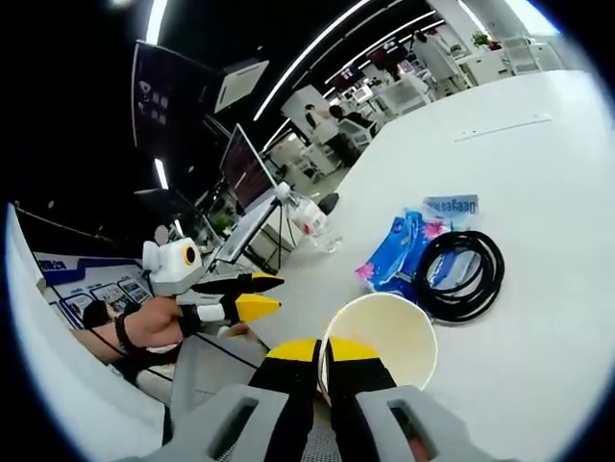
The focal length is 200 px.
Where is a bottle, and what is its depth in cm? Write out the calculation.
Position in the image: (306, 214)
Edges: (278, 185), (337, 248)
Apparent size = √((337 - 278)² + (248 - 185)²) = 86 px
Real size ≈ 17.9 cm
Distance = focal length · real size / apparent size = 200 · 17.9 / 86 = 41.6 cm
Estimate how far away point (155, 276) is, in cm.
19.8
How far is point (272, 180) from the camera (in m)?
0.540
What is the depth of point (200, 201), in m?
4.172
